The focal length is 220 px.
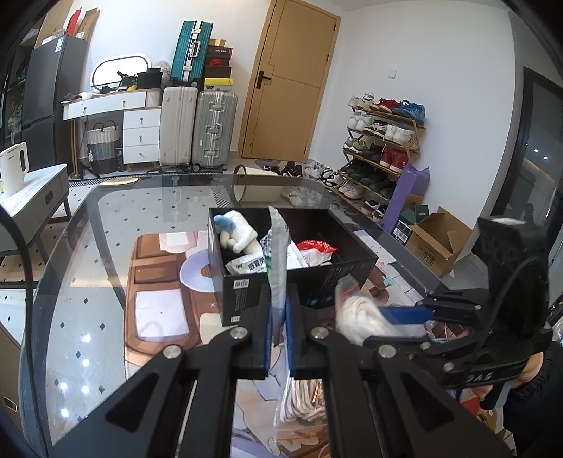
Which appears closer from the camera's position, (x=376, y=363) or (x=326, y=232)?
(x=376, y=363)

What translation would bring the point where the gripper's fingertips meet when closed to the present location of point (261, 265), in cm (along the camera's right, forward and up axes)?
(-2.1, 11.3, -0.1)

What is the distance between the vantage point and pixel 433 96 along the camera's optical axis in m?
1.107

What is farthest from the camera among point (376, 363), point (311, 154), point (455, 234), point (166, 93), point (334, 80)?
point (311, 154)

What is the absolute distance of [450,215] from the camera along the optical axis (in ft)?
3.814

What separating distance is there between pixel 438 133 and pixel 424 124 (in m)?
0.147

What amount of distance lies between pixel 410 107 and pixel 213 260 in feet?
5.531

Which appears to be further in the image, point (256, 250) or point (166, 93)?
point (166, 93)

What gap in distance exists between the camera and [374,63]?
1499 mm

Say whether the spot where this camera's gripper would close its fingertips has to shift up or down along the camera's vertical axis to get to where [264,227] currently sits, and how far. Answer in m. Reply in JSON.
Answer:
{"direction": "up", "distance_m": 0.044}

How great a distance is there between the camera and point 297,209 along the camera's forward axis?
11.84 inches

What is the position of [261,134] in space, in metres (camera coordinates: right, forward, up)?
(-0.220, 2.323, 1.162)

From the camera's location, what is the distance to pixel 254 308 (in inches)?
3.89

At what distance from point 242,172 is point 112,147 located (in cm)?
129.2

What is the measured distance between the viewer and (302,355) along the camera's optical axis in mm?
71

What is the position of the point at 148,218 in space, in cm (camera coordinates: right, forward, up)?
(-23.9, 34.1, 2.9)

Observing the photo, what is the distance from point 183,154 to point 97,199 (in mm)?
1528

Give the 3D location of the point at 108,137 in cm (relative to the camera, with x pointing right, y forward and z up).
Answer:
(-148.1, 128.8, 83.3)

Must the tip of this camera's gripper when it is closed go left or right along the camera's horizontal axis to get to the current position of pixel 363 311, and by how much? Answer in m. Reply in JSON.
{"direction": "right", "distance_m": 0.068}

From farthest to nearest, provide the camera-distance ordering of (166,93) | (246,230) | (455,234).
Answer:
(166,93), (455,234), (246,230)

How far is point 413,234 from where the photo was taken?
1.221m

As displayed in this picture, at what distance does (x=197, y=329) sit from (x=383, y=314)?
18.1 cm

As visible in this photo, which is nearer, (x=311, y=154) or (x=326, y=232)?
(x=326, y=232)

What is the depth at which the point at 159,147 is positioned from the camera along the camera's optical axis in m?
1.543

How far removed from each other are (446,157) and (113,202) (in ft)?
6.025

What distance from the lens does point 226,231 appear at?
250 millimetres

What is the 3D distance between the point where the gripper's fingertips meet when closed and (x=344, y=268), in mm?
110
